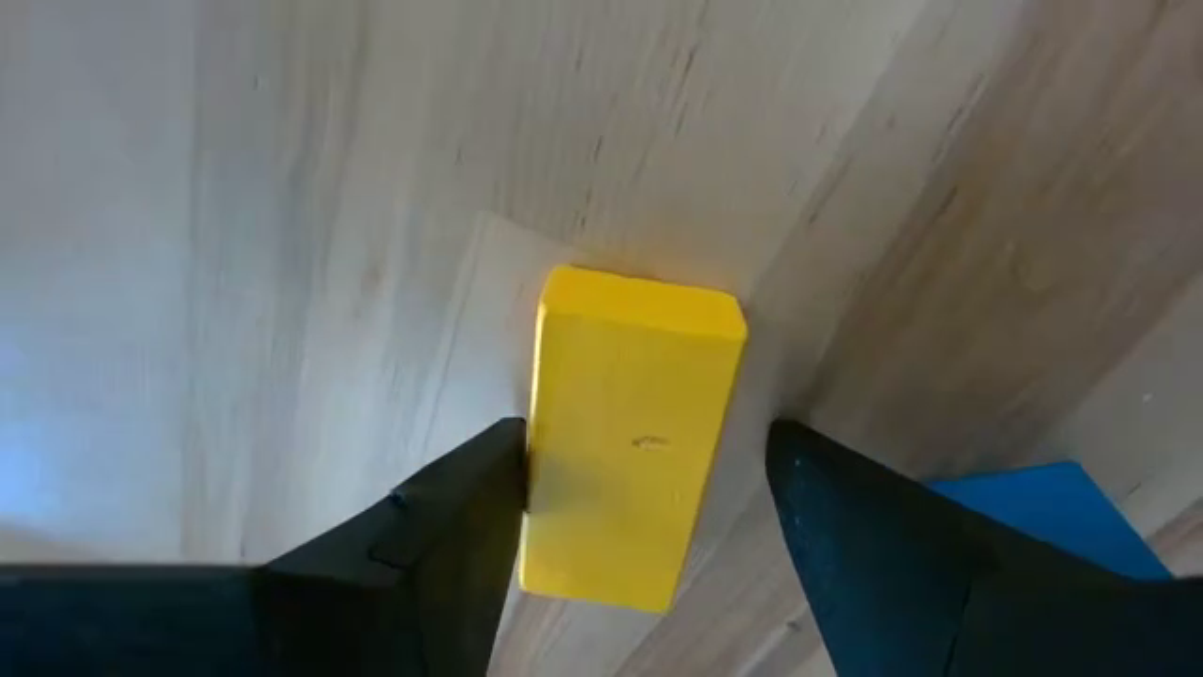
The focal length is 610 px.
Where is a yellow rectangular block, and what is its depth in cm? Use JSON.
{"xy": [630, 461], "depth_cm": 9.0}
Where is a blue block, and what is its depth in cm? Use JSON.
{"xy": [1027, 508], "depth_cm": 9.3}
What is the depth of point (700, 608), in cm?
12.9
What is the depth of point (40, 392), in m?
0.117
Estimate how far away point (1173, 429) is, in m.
0.094
